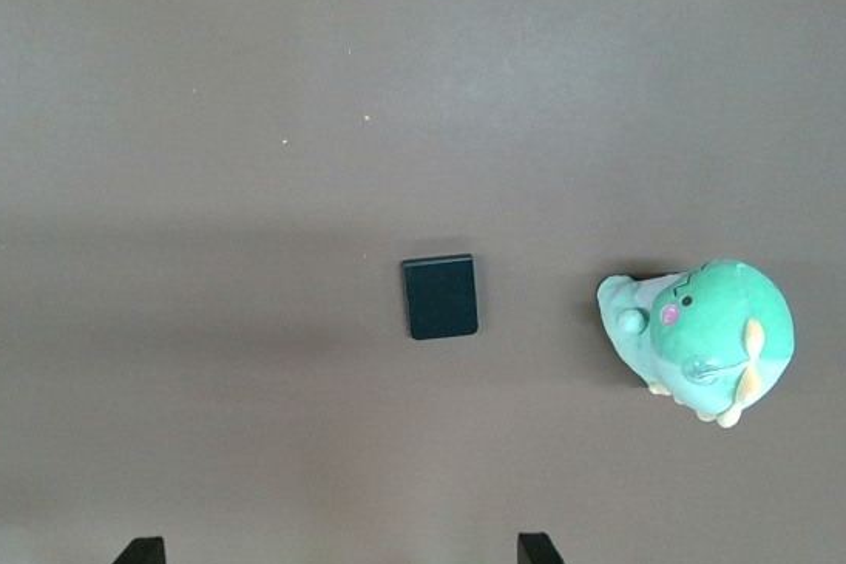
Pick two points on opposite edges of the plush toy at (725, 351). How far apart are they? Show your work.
True size ≈ 13.2 cm
Endpoints: (655, 278), (764, 392)
Apparent size = sqrt((764 - 655)^2 + (392 - 278)^2) = 158 px
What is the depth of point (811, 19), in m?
0.534
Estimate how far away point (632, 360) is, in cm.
57.7
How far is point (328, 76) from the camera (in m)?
0.565
